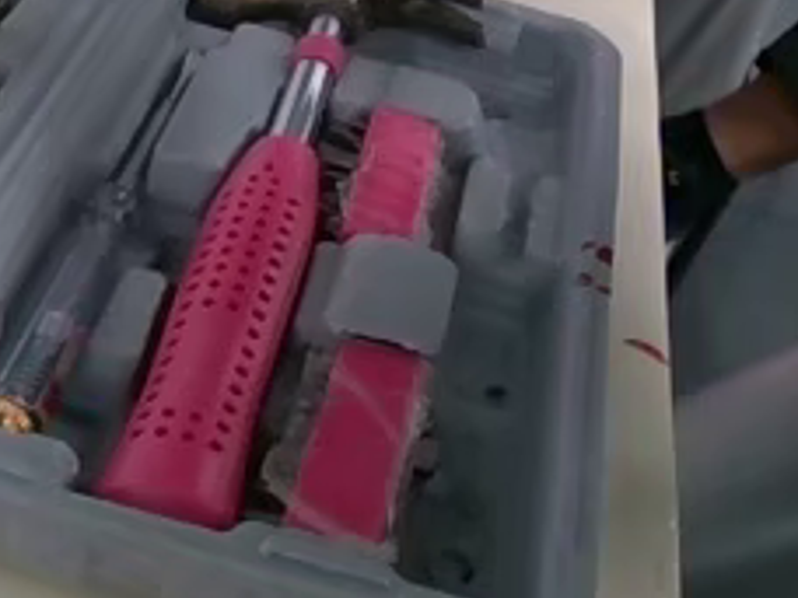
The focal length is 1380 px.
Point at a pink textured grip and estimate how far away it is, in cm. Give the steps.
Pixel: (229, 316)
Endpoints: (169, 306), (283, 338)
Size in the image = √((283 - 169)² + (338 - 306)²) = 118 px
Actual size ≈ 2.2 cm
Distance from the camera = focal length · actual size / size in the image = 1380 · 2.2 / 118 = 25.7 cm
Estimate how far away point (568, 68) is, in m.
0.345
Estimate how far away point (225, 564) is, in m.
0.206
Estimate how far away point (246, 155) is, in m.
0.287
